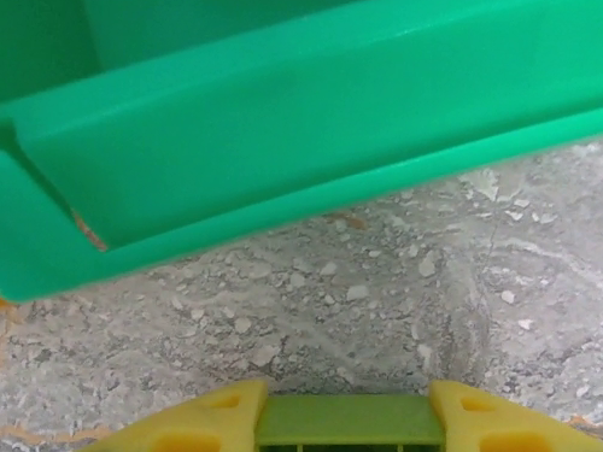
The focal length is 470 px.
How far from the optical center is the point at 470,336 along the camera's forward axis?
9.6 centimetres

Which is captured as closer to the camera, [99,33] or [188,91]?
[188,91]

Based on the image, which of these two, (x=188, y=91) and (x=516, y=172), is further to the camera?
(x=516, y=172)

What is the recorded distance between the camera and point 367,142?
0.060m

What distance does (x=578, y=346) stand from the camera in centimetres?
9.5

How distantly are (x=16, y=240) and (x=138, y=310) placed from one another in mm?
44

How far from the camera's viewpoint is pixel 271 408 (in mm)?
89

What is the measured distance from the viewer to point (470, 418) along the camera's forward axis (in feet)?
0.235

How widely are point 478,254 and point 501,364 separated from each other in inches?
0.93

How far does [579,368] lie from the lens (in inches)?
3.72

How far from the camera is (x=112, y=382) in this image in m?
0.101

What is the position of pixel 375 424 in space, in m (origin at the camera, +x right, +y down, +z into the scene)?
(0.013, 0.034, 0.080)

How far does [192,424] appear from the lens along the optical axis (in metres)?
0.073

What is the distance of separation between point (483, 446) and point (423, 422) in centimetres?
1.5

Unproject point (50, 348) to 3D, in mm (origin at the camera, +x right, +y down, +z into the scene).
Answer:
(-52, 26, 101)

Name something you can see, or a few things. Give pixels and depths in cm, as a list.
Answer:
- lime brick (350, 420): 8.2 cm
- green bin (311, 100): 5.5 cm

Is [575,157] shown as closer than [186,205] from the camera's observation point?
No

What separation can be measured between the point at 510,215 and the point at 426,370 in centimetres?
3.7
